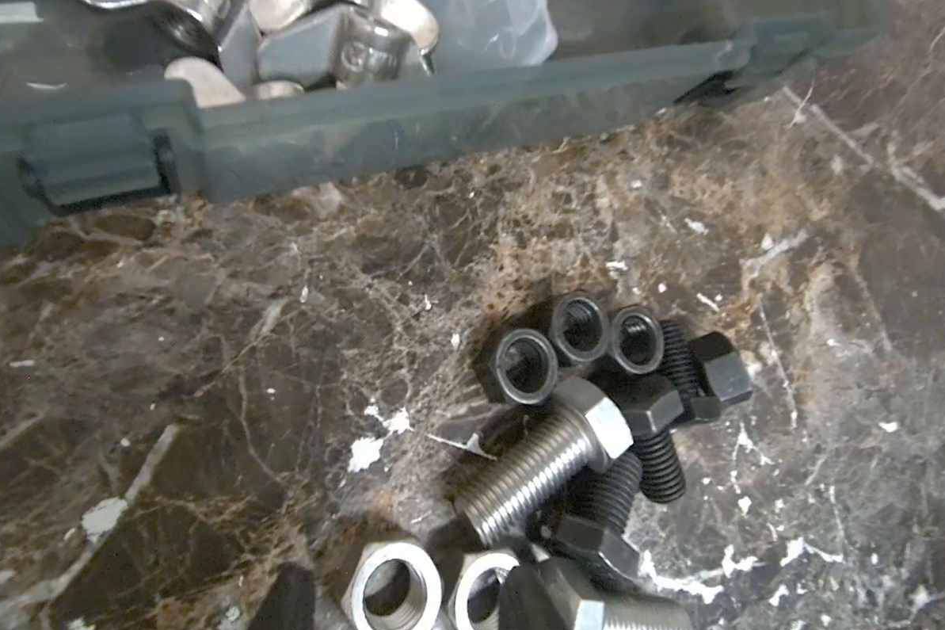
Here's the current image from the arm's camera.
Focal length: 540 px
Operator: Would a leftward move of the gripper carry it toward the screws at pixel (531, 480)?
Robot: no
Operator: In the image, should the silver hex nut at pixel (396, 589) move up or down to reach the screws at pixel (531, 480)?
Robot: up
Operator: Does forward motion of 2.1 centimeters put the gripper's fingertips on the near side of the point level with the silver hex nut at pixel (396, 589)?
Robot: yes
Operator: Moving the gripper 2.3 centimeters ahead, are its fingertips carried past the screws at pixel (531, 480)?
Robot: no
